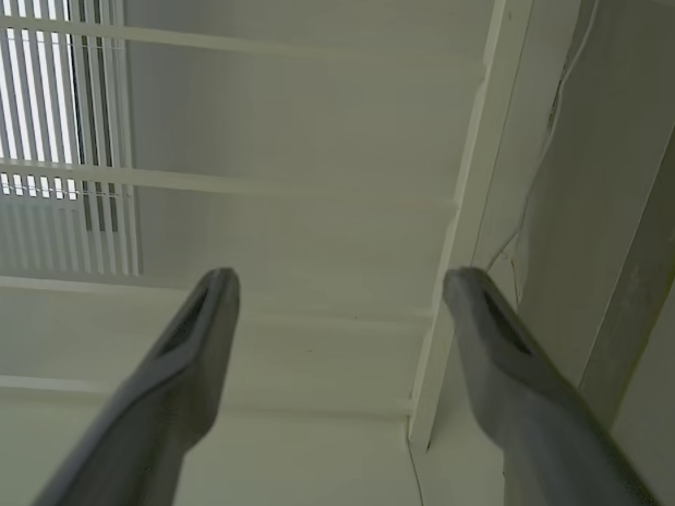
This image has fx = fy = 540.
Operator: How far back is the spot at [579, 302] relative to the spot at [506, 389], as seen by the camera?
Robot: about 643 millimetres
Operator: What's the camera depth reading for the spot at [218, 445]?
Robot: about 923 millimetres
Operator: How much is the distance from the spot at [262, 437] to the spot at [566, 293]?
Robot: about 555 millimetres
Operator: What distance is the spot at [287, 505] from the camera at?
Robot: about 911 millimetres
Operator: farther from camera: the spot at [262, 437] than the spot at [566, 293]? (yes/no)
Robot: yes
Operator: What is the Euclidean distance between the spot at [218, 445] and the spot at [506, 389]?
Robot: about 928 millimetres
Operator: the camera and the spot at [534, 165] less than 300 millimetres apart? (yes/no)
Robot: no
Operator: What is the direct line distance between the spot at [534, 165] and the spot at [287, 505]?
Robot: about 690 millimetres
